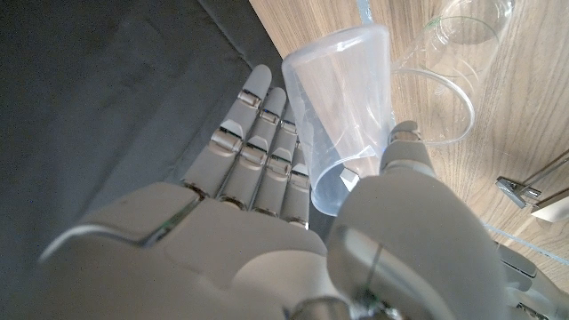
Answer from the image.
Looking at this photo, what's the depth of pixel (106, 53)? 0.332 metres
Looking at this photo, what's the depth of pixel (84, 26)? 0.309 metres
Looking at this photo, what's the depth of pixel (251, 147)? 0.113 metres
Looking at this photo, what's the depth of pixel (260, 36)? 0.461 metres
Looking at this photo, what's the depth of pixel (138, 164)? 0.410 metres
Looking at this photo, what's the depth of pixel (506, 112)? 0.260 metres
